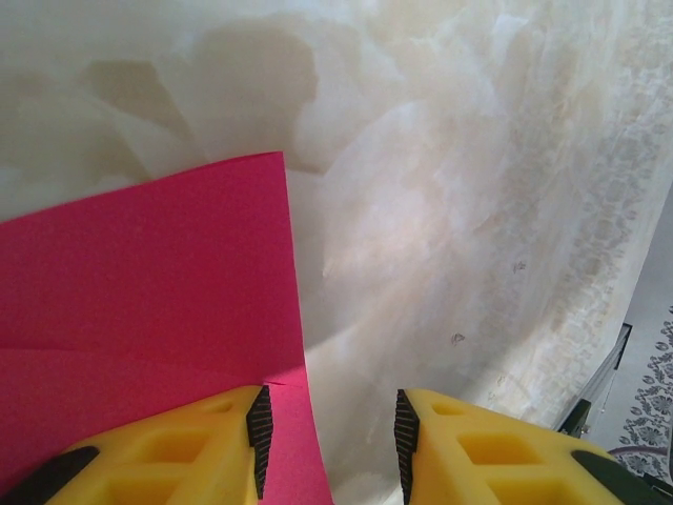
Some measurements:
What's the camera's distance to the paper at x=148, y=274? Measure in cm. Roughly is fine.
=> 7 centimeters, roughly.
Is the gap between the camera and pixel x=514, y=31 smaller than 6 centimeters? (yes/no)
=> no
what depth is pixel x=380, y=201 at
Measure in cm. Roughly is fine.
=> Maybe 10 centimeters.
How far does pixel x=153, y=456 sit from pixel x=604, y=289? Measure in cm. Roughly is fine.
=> I get 41 centimeters.
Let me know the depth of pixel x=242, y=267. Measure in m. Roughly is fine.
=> Close to 0.08 meters.
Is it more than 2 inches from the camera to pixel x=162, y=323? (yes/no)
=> yes
